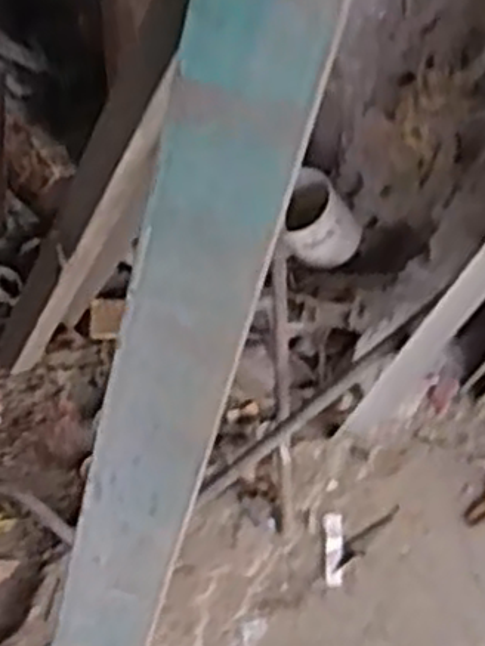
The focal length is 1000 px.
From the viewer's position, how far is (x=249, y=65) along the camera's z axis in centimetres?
67.3

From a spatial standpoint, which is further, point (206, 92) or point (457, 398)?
point (457, 398)

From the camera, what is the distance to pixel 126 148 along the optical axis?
3.212ft

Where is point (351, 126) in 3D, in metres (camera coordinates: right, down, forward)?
(0.141, -0.262, 1.390)

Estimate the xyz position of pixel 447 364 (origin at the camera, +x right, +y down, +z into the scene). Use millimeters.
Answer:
(280, 59, 1451)

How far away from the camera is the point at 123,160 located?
39.32 inches

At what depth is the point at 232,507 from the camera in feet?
4.506

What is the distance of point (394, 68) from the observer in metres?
1.255

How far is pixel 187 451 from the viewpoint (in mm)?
864

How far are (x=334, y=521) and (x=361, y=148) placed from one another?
0.509 meters

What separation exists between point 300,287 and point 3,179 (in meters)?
0.499

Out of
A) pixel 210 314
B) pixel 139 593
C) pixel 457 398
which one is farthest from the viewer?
pixel 457 398

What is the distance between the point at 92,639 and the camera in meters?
1.029

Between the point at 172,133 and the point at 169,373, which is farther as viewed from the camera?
the point at 169,373

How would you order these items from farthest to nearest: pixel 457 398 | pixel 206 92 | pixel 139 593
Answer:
pixel 457 398
pixel 139 593
pixel 206 92

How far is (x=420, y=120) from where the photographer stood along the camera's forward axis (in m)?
1.276

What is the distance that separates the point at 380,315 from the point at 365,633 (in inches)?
16.75

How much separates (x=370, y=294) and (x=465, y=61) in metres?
0.377

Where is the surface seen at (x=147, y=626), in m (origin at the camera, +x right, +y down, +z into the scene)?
(-0.096, 0.305, 0.995)

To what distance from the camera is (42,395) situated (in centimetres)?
144.0

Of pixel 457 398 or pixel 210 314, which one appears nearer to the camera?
pixel 210 314

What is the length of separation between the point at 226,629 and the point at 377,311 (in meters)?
0.475

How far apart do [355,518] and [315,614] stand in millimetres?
141
